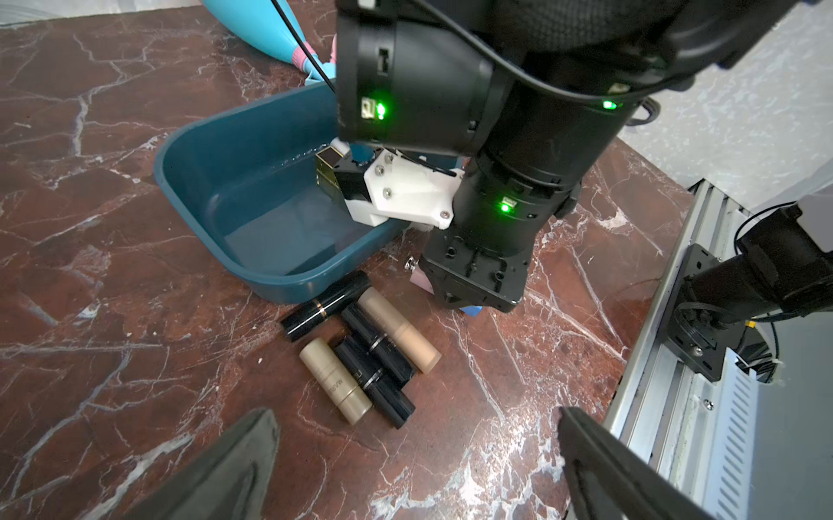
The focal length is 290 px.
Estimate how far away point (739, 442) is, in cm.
29.4
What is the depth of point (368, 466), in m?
0.211
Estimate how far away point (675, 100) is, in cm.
53.2
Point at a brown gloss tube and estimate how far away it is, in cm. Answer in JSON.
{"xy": [391, 322], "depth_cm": 25.0}
